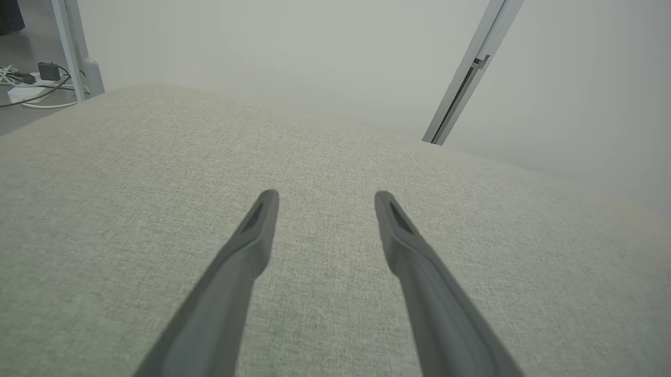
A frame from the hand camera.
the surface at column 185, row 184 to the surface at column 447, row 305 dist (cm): 22.0
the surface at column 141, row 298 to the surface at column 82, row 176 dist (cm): 13.3
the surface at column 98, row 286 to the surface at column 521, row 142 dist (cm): 90.9
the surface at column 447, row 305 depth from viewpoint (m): 0.060
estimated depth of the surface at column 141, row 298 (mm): 140
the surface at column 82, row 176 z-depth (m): 0.200
